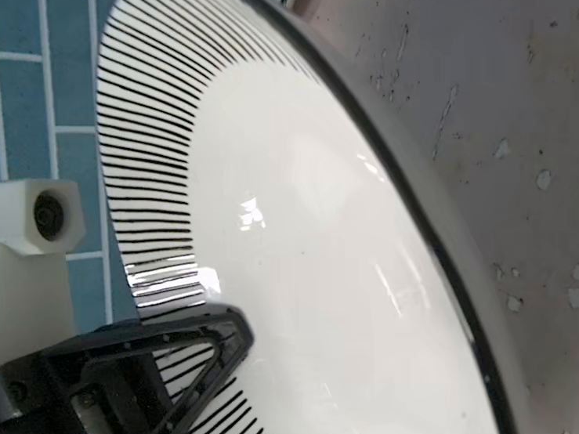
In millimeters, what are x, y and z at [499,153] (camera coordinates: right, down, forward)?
(84, -23, 196)

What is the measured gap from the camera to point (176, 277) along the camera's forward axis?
0.774 feet

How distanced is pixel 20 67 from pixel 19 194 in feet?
1.295

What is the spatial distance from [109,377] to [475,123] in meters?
0.172

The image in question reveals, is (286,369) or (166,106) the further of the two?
(286,369)

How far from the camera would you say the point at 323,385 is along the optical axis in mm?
194

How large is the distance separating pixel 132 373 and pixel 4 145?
1.398 feet

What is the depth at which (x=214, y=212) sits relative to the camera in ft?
0.691

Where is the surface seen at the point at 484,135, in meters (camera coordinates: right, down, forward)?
(0.080, -0.031, 0.203)

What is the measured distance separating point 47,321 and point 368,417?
13.2 centimetres

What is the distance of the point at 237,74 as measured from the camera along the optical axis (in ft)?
0.520

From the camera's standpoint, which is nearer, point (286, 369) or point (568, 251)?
point (568, 251)

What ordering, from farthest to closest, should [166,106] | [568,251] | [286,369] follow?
[286,369]
[166,106]
[568,251]

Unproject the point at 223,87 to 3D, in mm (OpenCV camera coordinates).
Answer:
(-18, -36, 167)

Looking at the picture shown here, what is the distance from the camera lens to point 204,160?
19.7 centimetres

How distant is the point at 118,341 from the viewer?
0.221 meters

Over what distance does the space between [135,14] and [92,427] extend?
0.140 m

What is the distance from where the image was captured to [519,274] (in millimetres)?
191

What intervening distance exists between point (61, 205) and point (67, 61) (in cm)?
39.2

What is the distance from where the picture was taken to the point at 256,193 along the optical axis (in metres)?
0.188

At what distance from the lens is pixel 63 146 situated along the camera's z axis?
59.9cm

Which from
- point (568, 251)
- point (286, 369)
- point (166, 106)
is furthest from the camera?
point (286, 369)
